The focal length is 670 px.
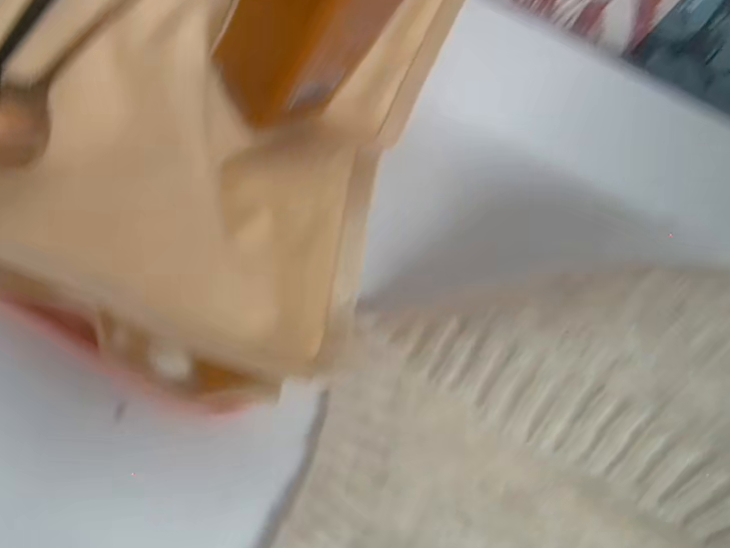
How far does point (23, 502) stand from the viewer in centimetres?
18.7

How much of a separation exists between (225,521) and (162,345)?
5.9 centimetres

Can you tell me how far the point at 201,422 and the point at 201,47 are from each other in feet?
0.48

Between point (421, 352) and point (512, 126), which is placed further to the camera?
point (512, 126)

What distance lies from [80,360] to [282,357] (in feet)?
0.23

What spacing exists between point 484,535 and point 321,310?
9.9cm

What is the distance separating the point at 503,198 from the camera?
13.54 inches

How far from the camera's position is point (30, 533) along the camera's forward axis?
0.18m

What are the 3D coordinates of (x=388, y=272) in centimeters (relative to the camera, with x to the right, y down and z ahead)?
(0.6, 0.0, 29.6)

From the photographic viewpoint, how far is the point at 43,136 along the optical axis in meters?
0.23

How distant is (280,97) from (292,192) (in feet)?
0.12

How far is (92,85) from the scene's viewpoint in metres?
0.25

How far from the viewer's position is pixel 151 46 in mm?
267

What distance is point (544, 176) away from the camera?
1.191 ft

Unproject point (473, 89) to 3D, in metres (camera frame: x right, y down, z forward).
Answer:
(0.045, -0.082, 0.365)

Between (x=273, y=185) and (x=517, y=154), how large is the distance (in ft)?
0.47

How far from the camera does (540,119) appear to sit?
37.8 cm

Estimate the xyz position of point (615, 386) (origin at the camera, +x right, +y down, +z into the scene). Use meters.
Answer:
(0.069, 0.033, 0.237)

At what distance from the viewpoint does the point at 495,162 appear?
1.152 feet
